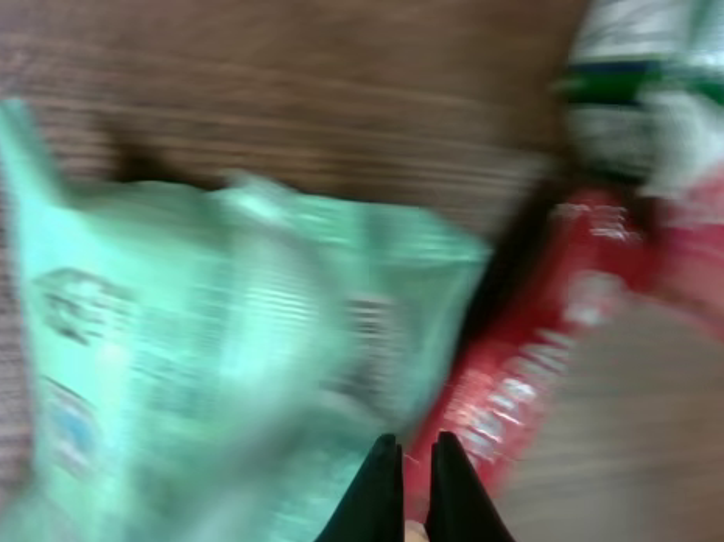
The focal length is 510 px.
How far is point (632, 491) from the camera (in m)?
0.179
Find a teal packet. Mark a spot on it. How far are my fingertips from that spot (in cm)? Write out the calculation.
Where the fingertips would meet: at (414, 460), depth ≈ 9.5 cm
Teal packet: at (243, 310), depth ≈ 9.1 cm
Forward = object depth - fingertip depth = 9.1 - 9.5 = -0.4 cm
Right of the fingertips ≈ -3.1 cm
Down from the fingertips ≈ -2.8 cm
Total distance = sqrt(forward^2 + right^2 + down^2) = sqrt((-0.4)^2 + (-3.1)^2 + (-2.8)^2) = 4.2 cm
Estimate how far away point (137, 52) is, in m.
0.083
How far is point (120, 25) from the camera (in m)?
0.081
